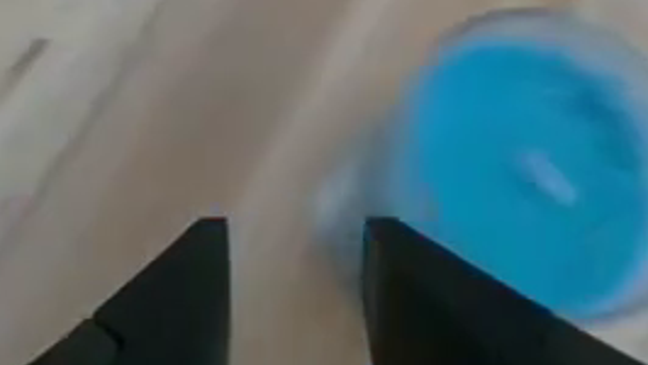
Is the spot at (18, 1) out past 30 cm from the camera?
No.
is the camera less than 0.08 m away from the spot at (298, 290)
No.
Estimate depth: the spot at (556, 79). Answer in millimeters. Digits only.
137
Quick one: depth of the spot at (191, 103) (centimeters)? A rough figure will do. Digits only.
15
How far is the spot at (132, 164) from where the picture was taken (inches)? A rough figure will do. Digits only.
6
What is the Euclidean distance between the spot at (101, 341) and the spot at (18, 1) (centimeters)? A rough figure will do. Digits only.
10
